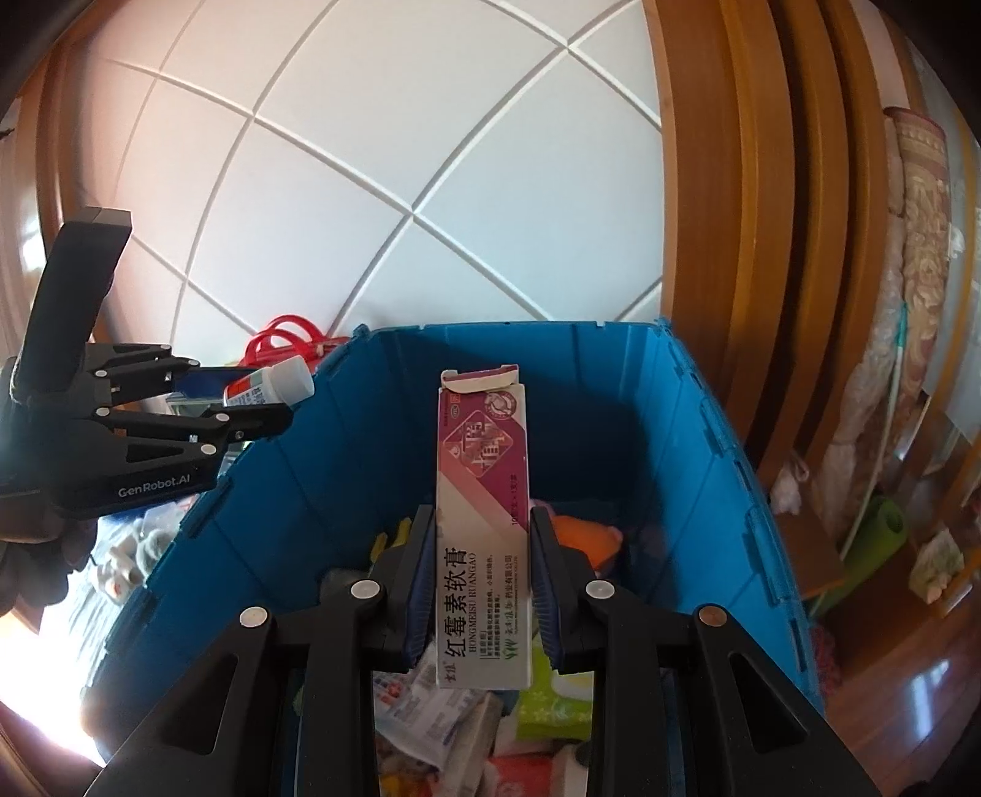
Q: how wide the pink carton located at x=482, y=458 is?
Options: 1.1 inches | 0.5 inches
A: 1.1 inches
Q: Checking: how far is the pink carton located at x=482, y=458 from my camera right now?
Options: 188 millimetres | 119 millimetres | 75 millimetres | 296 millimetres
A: 119 millimetres
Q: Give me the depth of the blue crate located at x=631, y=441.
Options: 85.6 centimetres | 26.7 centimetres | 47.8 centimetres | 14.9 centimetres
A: 47.8 centimetres
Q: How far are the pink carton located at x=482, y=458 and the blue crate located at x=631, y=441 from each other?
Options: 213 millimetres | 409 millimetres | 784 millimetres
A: 409 millimetres
